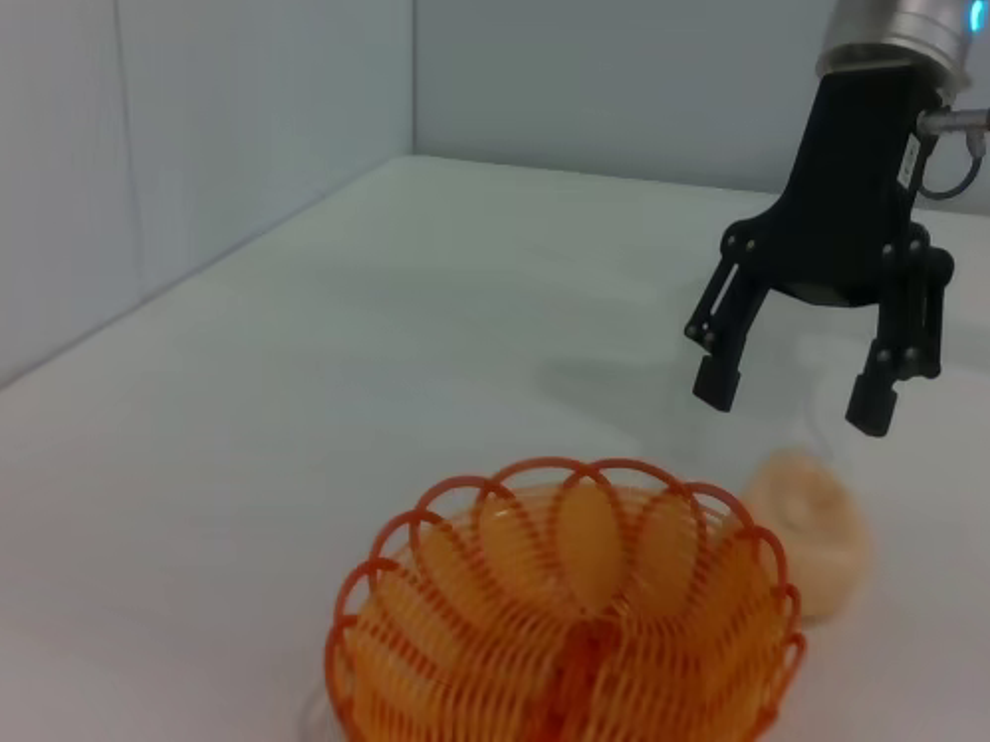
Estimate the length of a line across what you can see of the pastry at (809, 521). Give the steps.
Actual size ≈ 5.9 cm
Edges: (774, 451), (850, 599)
Size in pixels = √((850 - 774)² + (599 - 451)²) = 166 px
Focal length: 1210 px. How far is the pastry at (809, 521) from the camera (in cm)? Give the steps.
Distance from the camera = focal length × actual size / size in pixels = 1210 × 5.9 / 166 = 43.0 cm
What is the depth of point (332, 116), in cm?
87.6
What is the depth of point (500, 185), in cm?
94.4
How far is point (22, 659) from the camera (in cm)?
41.3
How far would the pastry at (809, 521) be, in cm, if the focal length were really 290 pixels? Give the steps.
Distance from the camera = focal length × actual size / size in pixels = 290 × 5.9 / 166 = 10.3 cm
